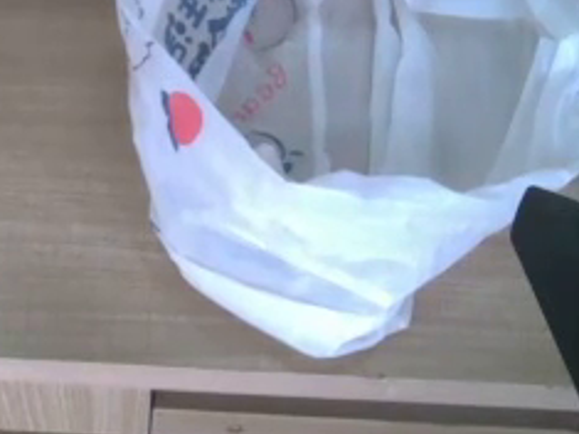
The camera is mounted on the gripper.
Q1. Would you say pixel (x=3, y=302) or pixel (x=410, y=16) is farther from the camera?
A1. pixel (x=410, y=16)

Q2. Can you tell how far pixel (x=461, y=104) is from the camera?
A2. approx. 0.533 meters

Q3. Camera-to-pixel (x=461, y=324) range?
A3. approx. 0.452 meters

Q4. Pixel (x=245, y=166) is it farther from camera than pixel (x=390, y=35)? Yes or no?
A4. no

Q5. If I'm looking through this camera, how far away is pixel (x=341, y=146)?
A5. approx. 0.504 meters

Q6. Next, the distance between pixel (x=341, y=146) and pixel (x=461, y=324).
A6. approx. 0.127 meters

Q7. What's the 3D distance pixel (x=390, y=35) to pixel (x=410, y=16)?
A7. approx. 0.024 meters

